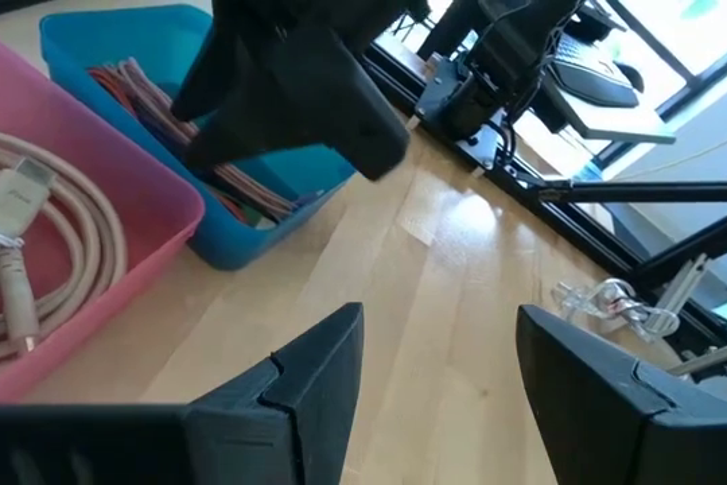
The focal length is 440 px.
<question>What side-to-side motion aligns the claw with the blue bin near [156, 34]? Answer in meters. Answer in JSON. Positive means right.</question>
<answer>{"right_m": -0.21}</answer>
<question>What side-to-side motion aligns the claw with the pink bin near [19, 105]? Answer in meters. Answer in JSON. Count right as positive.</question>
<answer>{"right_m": -0.24}</answer>
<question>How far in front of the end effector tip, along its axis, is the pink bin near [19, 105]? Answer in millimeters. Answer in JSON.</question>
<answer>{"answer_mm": 172}</answer>
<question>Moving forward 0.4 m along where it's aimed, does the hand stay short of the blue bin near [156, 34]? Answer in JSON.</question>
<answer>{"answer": false}</answer>
